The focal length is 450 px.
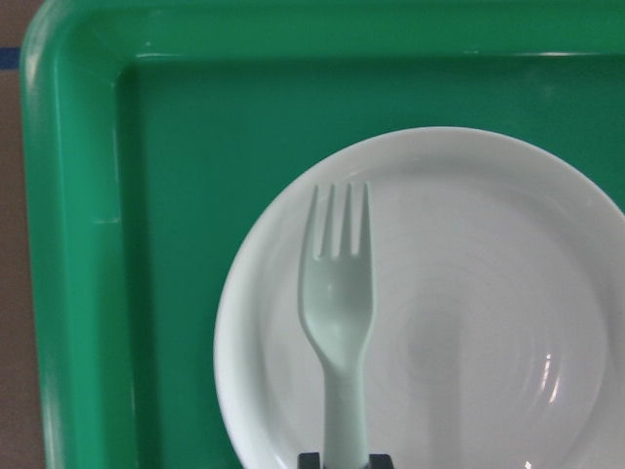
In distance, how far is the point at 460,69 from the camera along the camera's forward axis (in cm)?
20.2

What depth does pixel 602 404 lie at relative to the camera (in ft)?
0.647

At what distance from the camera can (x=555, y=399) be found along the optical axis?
0.658 feet

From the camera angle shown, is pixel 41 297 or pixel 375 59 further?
pixel 375 59

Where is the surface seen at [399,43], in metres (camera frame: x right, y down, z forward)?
(0.037, -0.082, 0.193)

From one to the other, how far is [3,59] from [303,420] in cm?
21.1

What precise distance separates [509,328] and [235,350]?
4.70 inches

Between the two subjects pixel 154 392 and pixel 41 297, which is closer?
pixel 41 297

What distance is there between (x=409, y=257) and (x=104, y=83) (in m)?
0.150

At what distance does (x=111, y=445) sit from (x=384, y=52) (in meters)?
0.203

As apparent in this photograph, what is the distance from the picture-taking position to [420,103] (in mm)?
203

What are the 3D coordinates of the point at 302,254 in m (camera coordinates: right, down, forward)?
(-0.004, 0.007, 0.177)

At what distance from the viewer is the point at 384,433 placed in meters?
0.199

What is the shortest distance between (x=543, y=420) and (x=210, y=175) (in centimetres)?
18.4

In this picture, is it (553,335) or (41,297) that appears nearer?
(41,297)

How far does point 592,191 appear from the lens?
0.185 m

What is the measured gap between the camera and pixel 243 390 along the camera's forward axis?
0.190m

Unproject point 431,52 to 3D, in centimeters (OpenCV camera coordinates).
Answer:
(5.2, -8.1, 20.0)

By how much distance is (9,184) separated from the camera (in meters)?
0.207

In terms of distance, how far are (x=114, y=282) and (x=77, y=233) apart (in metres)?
0.028

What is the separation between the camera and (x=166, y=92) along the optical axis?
20.1cm
